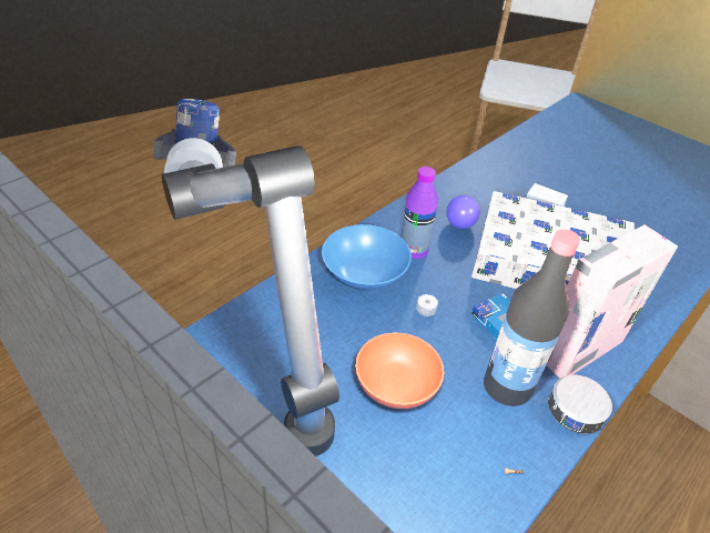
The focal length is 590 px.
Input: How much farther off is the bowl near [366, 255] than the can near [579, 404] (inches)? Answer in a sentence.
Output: How much farther the bowl near [366, 255] is than the can near [579, 404] from the camera: 9.9 in.
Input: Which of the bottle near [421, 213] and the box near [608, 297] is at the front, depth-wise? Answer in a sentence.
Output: In this photo, of the bottle near [421, 213] and the box near [608, 297], the one closer to the camera is the box.
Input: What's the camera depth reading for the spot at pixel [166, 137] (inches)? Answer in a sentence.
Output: The depth at the spot at pixel [166, 137] is 34.7 in.
